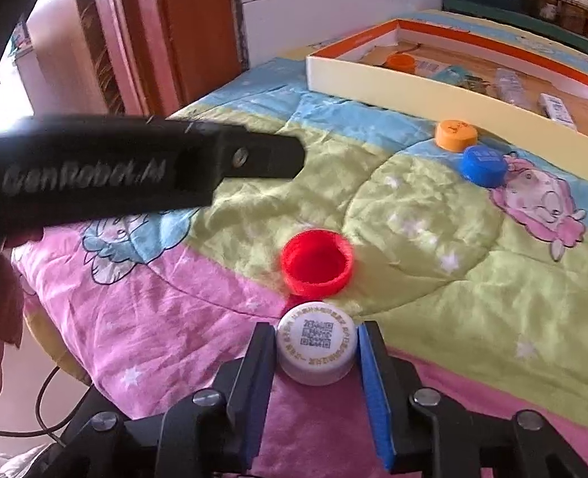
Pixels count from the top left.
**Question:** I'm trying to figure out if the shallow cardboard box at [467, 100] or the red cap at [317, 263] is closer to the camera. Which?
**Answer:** The red cap is the nearer one.

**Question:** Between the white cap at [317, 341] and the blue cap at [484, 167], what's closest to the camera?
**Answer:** It looks like the white cap is nearer.

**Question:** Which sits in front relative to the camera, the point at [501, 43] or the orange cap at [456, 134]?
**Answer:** Pretty sure it's the orange cap at [456, 134].

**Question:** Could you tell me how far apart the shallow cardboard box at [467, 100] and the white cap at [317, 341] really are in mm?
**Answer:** 201 mm

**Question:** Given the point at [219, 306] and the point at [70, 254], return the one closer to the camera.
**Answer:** The point at [219, 306] is the nearer one.

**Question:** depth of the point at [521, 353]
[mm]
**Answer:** The camera is 112 mm from the point at [521, 353].

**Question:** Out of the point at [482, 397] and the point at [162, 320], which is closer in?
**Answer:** The nearer one is the point at [482, 397].

